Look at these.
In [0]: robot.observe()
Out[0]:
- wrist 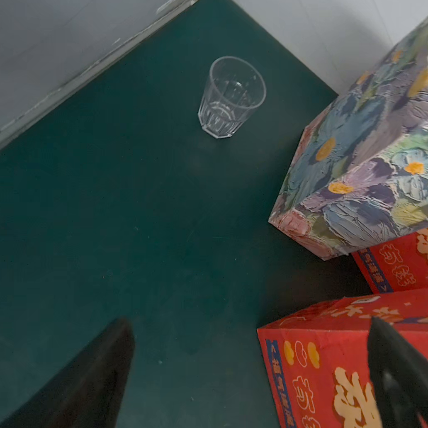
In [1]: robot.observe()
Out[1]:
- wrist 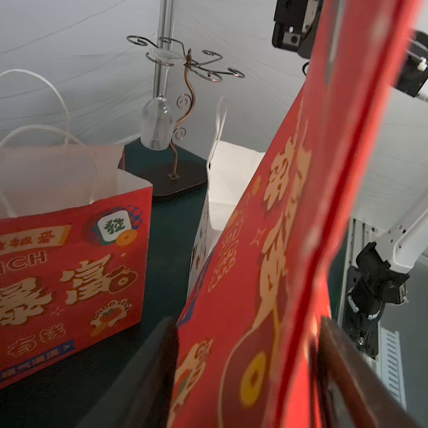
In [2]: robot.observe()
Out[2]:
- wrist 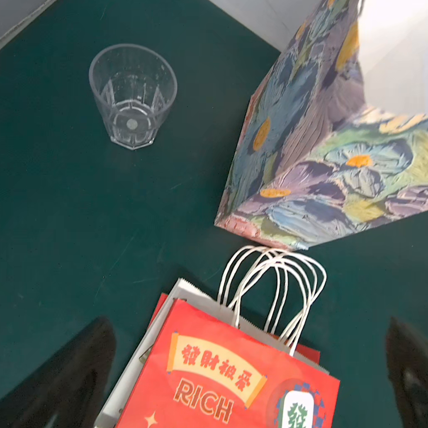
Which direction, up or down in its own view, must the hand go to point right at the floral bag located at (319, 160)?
up
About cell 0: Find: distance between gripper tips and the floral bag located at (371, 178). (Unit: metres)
approx. 0.226 m
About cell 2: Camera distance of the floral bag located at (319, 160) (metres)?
approx. 0.184 m
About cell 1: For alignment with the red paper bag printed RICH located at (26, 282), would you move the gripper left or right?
left
